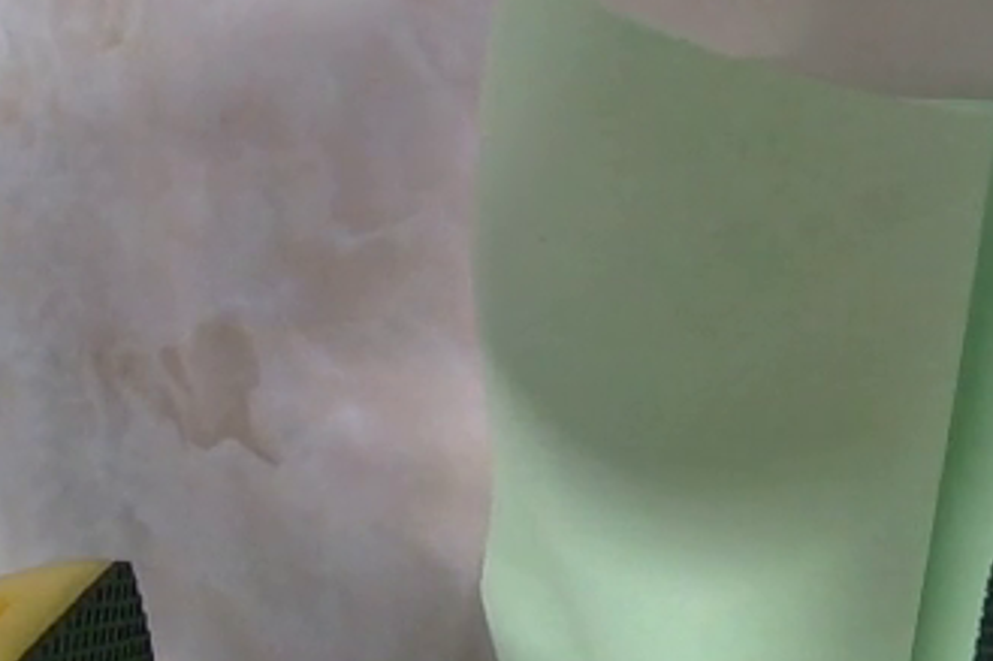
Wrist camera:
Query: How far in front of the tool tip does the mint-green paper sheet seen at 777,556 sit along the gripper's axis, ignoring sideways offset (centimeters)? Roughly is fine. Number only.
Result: 3
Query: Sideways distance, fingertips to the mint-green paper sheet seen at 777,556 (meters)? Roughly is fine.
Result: 0.02 right
